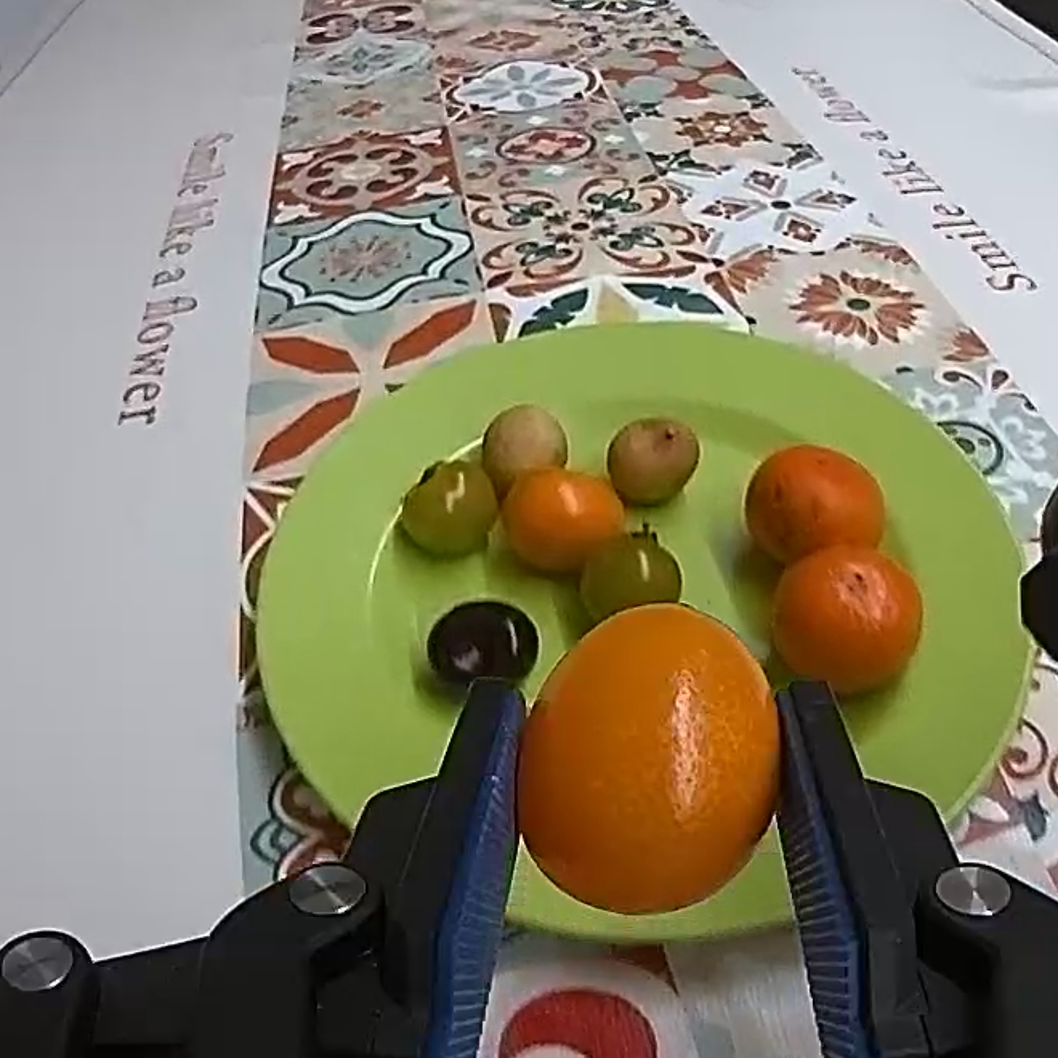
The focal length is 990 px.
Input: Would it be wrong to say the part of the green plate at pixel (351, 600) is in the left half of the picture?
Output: no
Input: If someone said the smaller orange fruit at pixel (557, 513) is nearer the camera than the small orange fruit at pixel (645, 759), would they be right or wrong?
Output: wrong
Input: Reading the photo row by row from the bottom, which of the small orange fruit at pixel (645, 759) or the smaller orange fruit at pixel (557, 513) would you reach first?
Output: the small orange fruit
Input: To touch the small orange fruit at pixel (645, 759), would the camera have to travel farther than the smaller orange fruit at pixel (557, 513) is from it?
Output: no
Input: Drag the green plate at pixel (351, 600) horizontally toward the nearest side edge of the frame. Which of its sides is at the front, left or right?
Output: left
